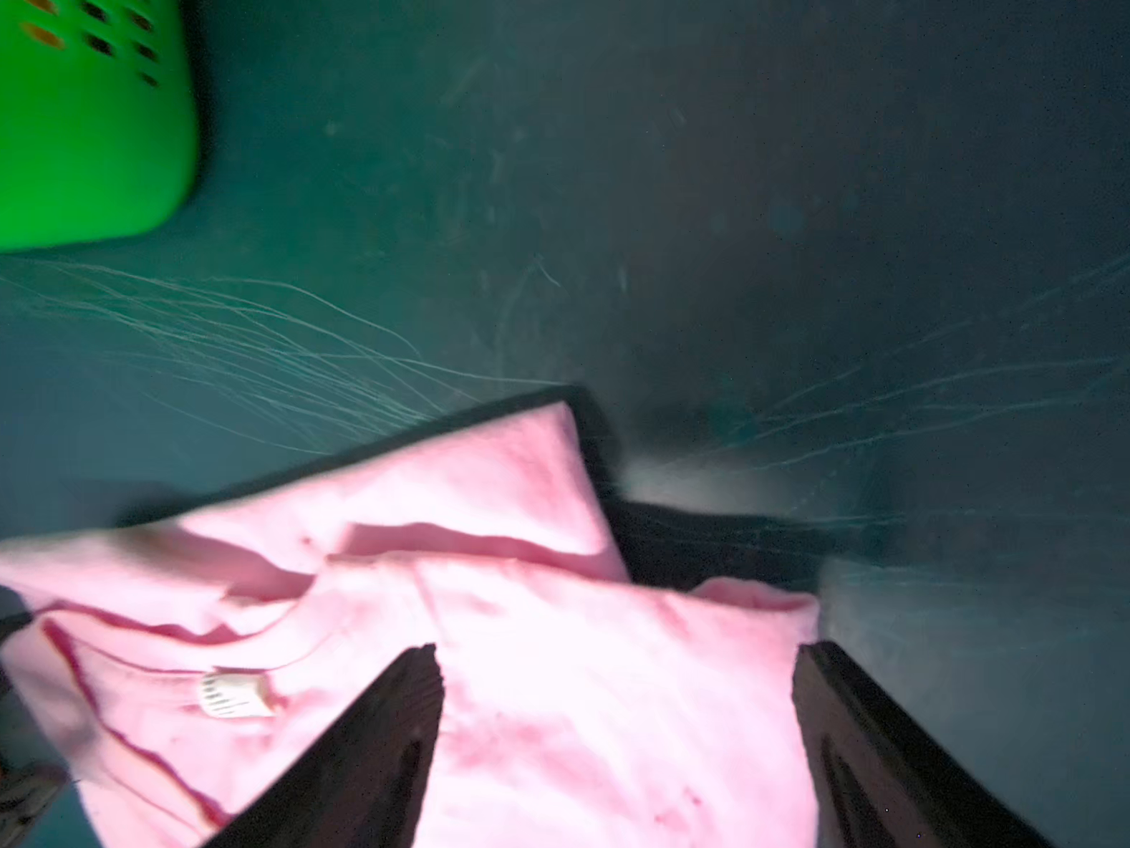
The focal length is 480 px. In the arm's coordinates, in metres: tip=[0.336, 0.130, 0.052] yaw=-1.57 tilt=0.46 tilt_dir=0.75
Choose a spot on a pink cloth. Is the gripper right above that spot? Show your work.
Pink cloth: pixel (619, 741)
Going straight down, the gripper lands at: (659, 627)
Offset right in the image: about -0.011 m
Offset up in the image: about -0.035 m
Image right, in the arm's axes = (cos(yaw), sin(yaw)) = (cos(-1.57), sin(-1.57)) = (0.001, -1.000)
Image up, in the arm's axes = (-sin(yaw), cos(yaw)) = (1.000, 0.001)
Move = offset right * image right + offset up * image up = -0.011 * (0.001, -1.000) + (-0.035) * (1.000, 0.001) = (-0.035, 0.011) m
Target = tip + move = (0.336, 0.130) + (-0.035, 0.011) = (0.301, 0.141) m
Length of the move = sqrt((-0.035)^2 + 0.011^2) = 0.037 m
Lined up (within 0.02 m)? 0.037 >= 0.02, so no
